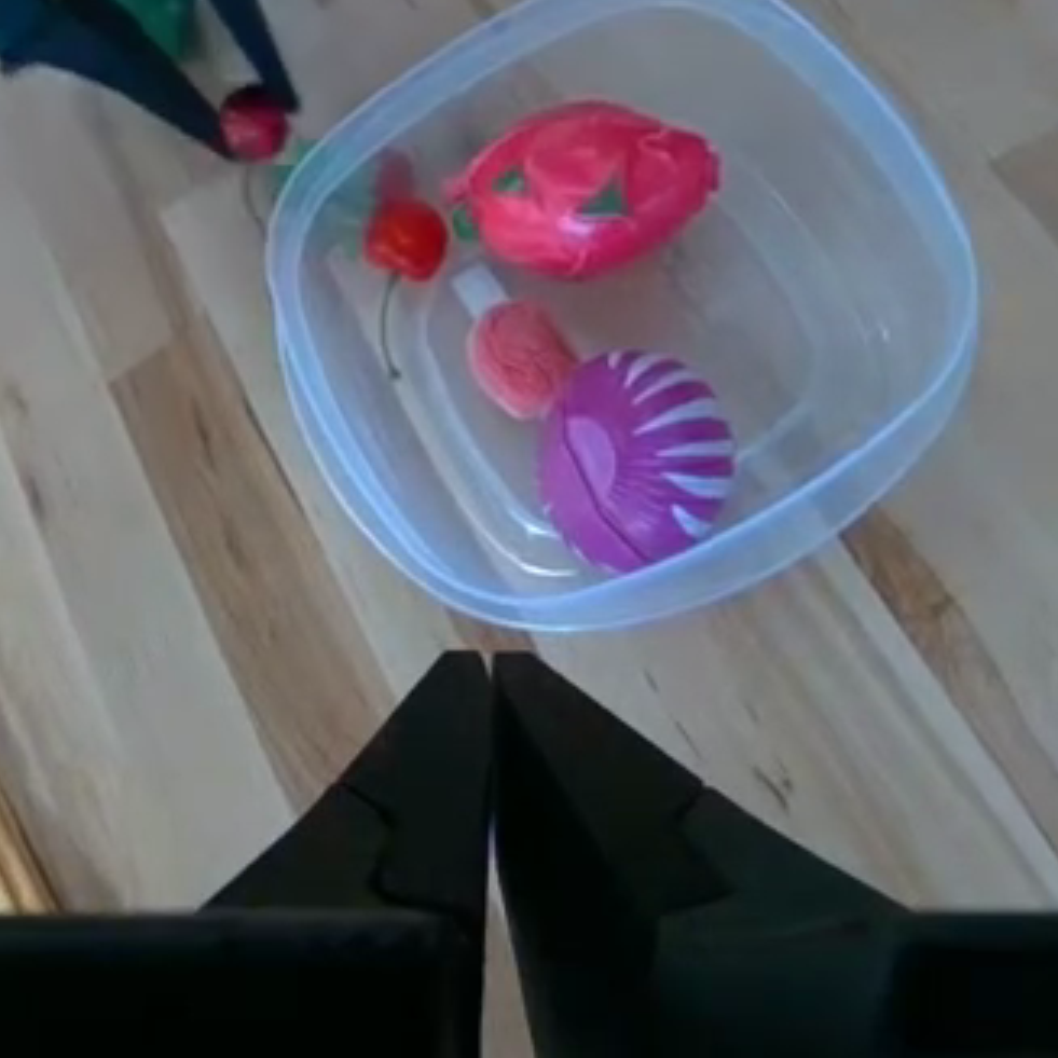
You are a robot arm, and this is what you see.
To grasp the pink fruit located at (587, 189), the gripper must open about 6.0 cm.
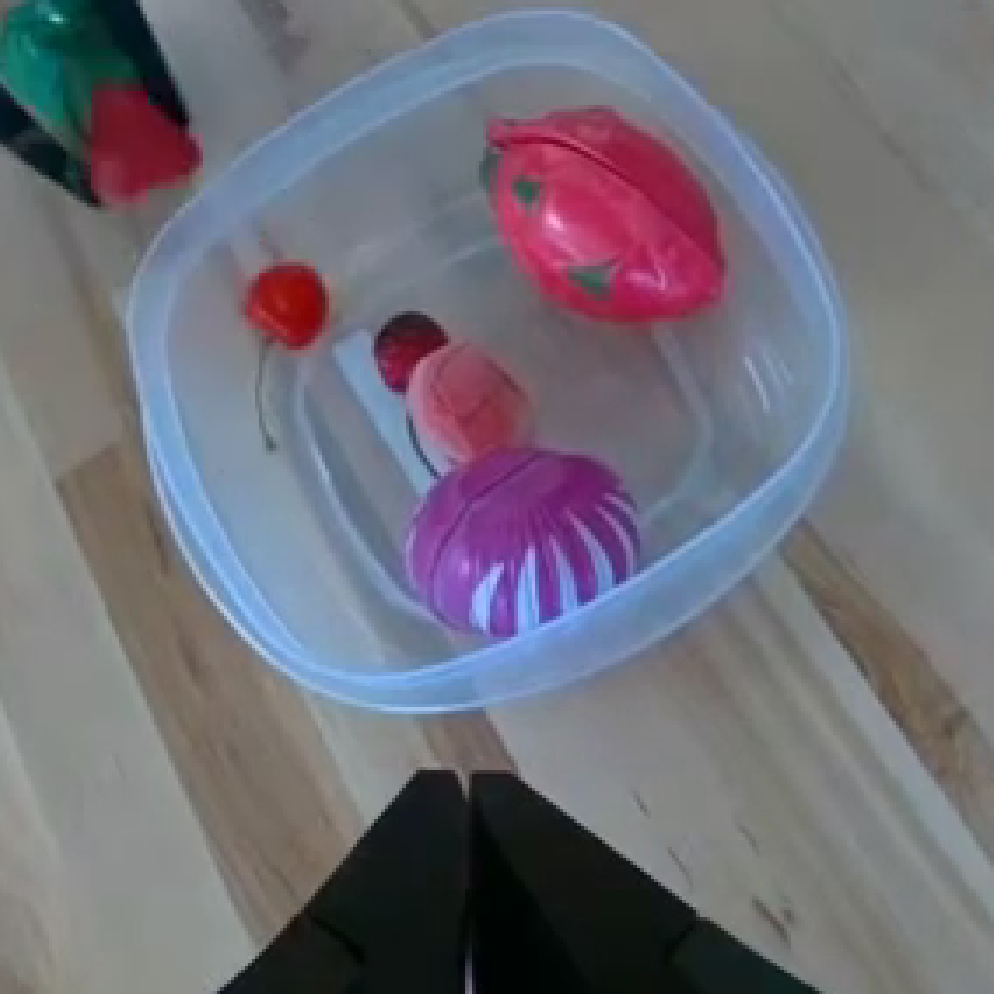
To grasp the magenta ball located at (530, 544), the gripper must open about 5.5 cm.
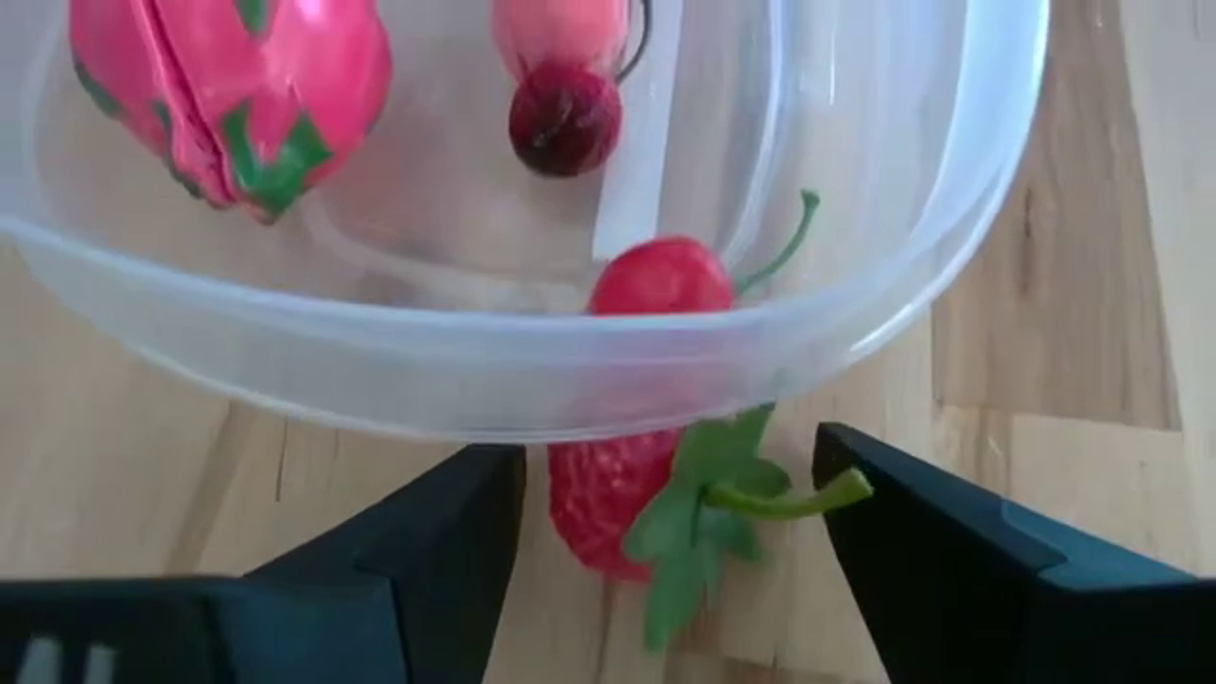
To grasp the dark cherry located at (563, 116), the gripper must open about 2.2 cm.
